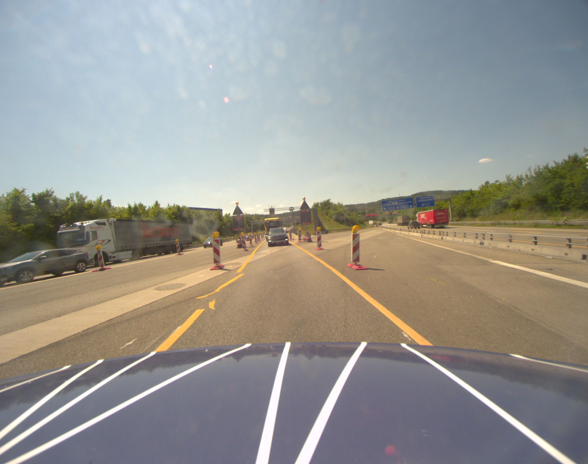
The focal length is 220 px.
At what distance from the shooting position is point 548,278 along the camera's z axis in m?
6.64

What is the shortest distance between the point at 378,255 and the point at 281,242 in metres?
9.31

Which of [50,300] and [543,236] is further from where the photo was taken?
[543,236]

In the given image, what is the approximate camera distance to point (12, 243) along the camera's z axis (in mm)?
32196

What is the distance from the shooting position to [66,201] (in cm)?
3862

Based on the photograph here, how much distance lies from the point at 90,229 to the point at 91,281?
417 inches

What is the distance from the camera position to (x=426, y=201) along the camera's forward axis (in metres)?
69.5

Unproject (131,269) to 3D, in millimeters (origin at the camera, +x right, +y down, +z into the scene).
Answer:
(-9692, 2253, 13124)

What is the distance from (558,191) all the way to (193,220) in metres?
78.5

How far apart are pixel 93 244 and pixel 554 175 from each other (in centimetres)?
5993

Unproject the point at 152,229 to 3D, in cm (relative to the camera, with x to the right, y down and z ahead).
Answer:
(-1577, -31, 2464)

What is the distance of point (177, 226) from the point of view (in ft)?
96.5

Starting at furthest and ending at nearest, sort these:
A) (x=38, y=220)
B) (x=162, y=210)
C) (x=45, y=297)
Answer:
(x=162, y=210)
(x=38, y=220)
(x=45, y=297)

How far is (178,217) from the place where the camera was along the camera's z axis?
203 feet

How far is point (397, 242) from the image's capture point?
70.5 ft

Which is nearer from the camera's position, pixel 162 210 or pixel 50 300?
pixel 50 300

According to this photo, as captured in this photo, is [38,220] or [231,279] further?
[38,220]

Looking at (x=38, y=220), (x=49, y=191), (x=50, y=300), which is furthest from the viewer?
(x=49, y=191)

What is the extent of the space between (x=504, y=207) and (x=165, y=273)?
6479 cm

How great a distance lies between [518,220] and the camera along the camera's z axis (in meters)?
41.0

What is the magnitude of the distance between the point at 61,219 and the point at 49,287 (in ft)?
134

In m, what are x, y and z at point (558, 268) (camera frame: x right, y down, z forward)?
(9.10, 1.24, 7.97)

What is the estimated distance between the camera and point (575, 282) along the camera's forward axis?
6125 millimetres
